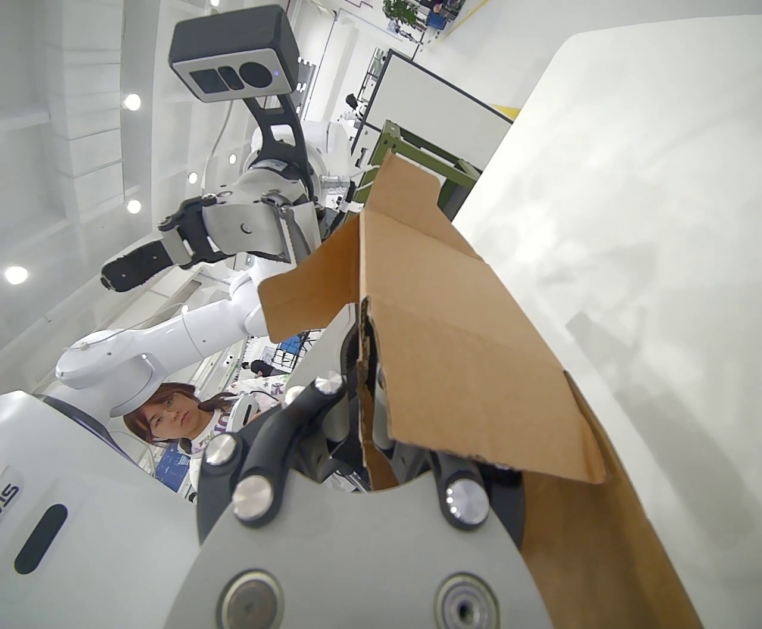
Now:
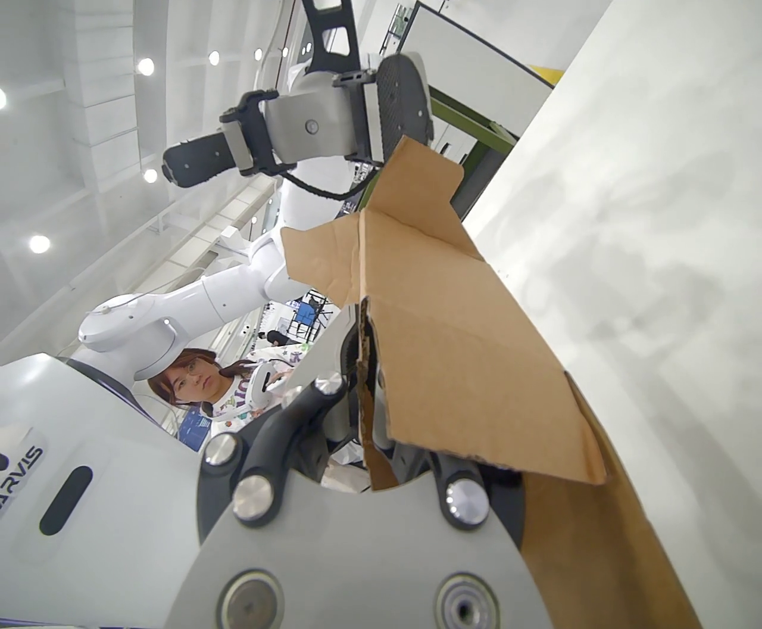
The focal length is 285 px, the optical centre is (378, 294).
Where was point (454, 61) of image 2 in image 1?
[426, 103]
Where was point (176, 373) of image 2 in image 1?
[153, 410]
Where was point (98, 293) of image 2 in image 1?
[74, 324]
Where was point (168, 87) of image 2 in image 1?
[154, 122]
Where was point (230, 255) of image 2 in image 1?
[214, 284]
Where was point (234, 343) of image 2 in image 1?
[216, 374]
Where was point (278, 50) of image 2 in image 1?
hidden
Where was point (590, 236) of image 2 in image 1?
[536, 271]
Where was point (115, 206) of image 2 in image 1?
[96, 237]
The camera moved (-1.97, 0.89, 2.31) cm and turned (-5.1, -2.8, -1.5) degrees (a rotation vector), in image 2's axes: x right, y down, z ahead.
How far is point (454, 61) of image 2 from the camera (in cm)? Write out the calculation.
Match in image 1: (426, 103)
Lens distortion: too large to triangulate
Estimated depth ≈ 113.6 cm
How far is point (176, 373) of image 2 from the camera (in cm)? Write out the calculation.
Match in image 1: (153, 410)
Lens distortion: too large to triangulate
Estimated depth ≈ 83.3 cm
